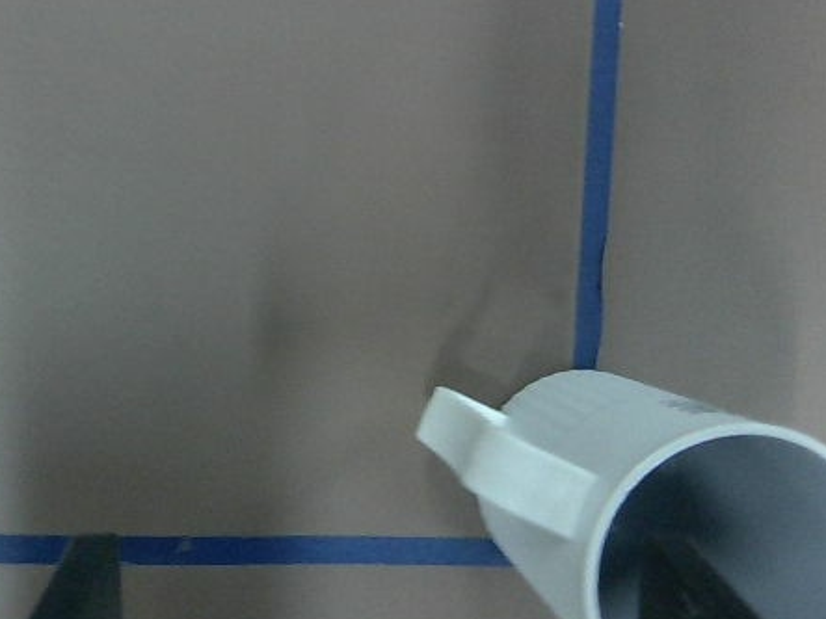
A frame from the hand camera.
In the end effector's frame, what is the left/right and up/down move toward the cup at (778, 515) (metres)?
0.123 meters to the right; 0.030 meters down
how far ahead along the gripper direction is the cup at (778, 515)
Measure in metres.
About 0.087 meters
